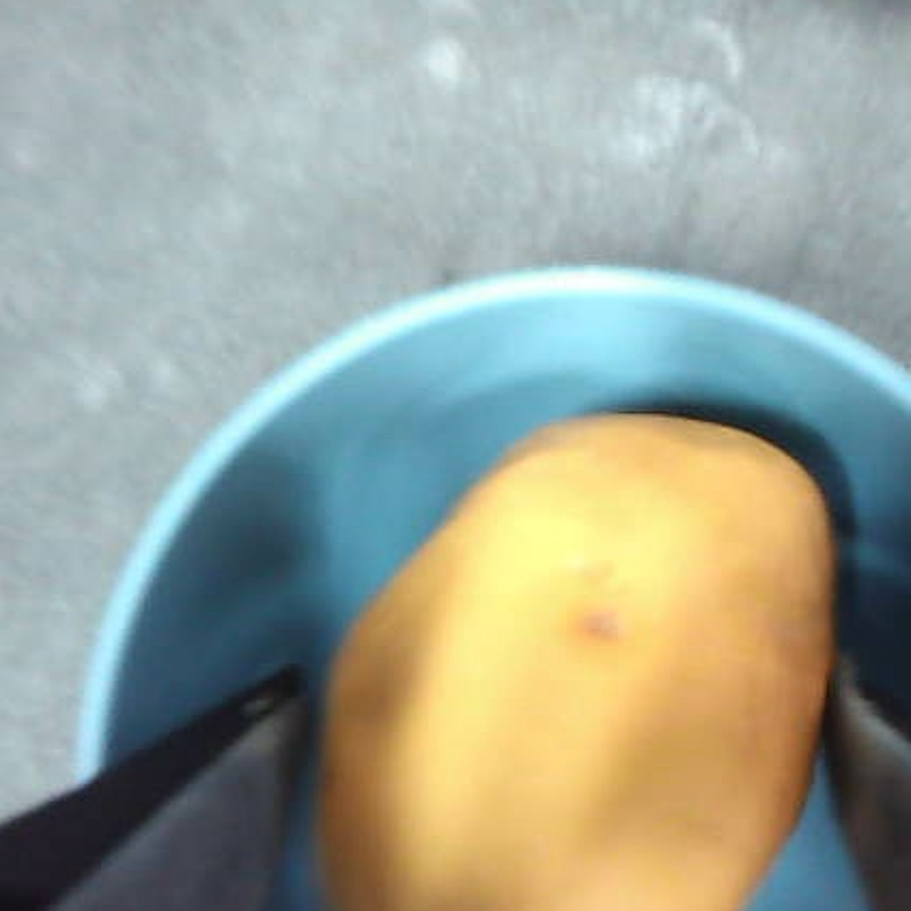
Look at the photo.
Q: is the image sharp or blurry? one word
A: Blurry
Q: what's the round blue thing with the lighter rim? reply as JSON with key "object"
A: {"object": "bowl"}
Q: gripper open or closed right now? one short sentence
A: The gripper is open, with its fingers spread apart.
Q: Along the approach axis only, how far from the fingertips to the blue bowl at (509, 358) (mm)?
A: 20
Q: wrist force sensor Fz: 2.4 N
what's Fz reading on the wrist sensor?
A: 2.4 N
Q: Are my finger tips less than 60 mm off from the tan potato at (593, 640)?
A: Yes.
